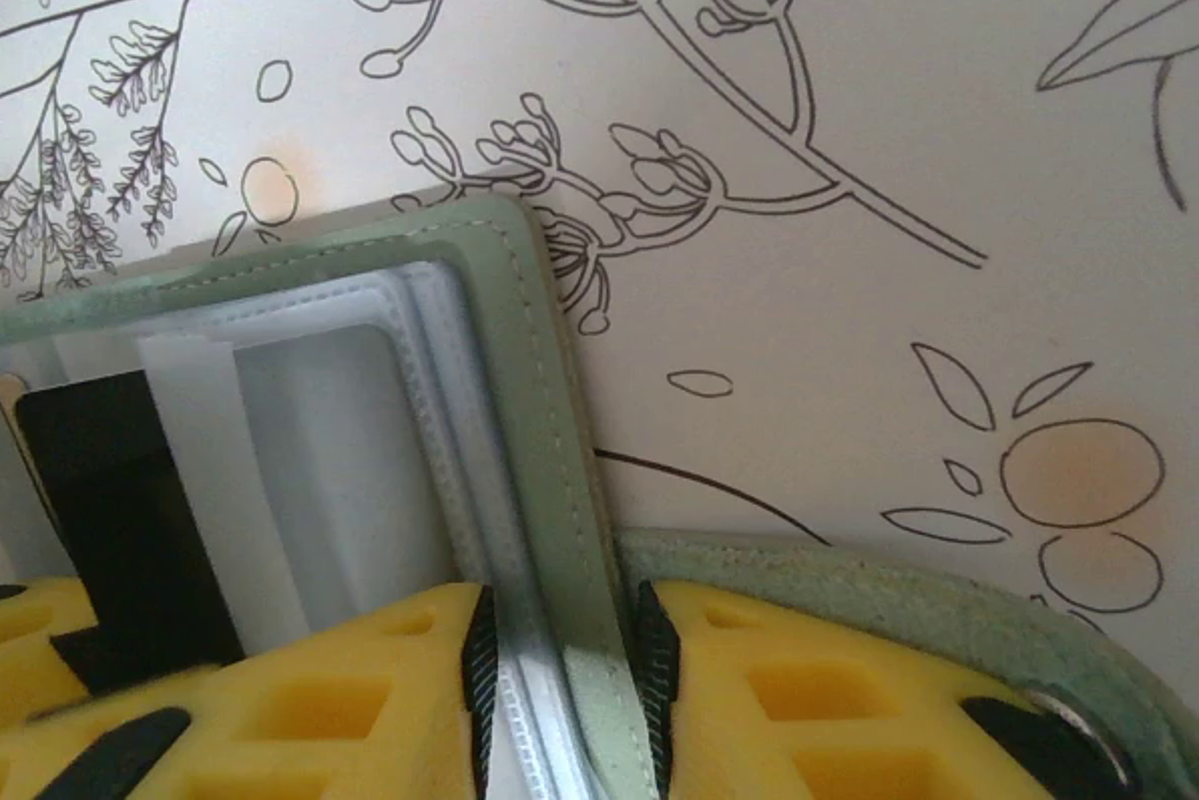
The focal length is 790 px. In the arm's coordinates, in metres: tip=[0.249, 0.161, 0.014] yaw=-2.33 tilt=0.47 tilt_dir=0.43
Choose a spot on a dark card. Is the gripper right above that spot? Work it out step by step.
Dark card: at (105, 479)
Spot straight below the gripper: (572, 616)
Error right in the picture ≈ -0.068 m
Error up in the picture ≈ 0.008 m
Picture right, in the arm's axes = (cos(yaw), sin(yaw)) = (cos(-2.33), sin(-2.33)) = (-0.688, -0.725)
Picture up, in the arm's axes = (-sin(yaw), cos(yaw)) = (0.725, -0.688)
Move = error right × picture right + error up × picture up = -0.068 × (-0.688, -0.725) + 0.008 × (0.725, -0.688) = (0.053, 0.044) m
New position = tip + move = (0.249, 0.161) + (0.053, 0.044) = (0.302, 0.205) m
Distance to move = √(0.053² + 0.044²) = 0.069 m
Lined up (within 0.02 m)? 0.069 ≥ 0.02, so no
